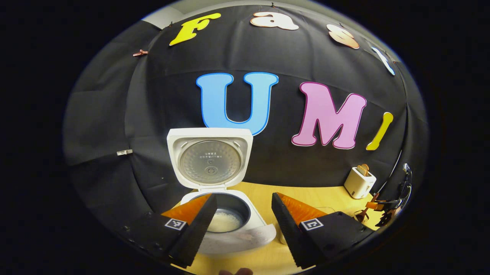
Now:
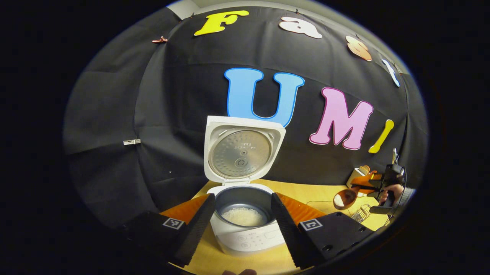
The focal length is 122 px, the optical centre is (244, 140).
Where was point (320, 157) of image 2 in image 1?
[307, 159]
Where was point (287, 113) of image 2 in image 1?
[263, 116]
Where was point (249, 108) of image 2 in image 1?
[223, 114]
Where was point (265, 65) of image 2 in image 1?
[236, 67]
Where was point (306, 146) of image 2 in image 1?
[289, 148]
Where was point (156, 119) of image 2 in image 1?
[144, 130]
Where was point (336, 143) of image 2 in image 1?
[324, 143]
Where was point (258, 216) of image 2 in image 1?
[235, 222]
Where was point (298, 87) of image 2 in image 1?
[272, 86]
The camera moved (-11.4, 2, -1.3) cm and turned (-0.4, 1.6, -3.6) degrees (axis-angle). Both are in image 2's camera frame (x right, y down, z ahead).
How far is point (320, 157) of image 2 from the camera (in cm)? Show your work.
Match in image 1: (307, 159)
Lens distortion: too large to triangulate
Depth ≈ 54.9 cm
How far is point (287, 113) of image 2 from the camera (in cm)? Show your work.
Match in image 1: (263, 116)
Lens distortion: too large to triangulate
Depth ≈ 48.0 cm
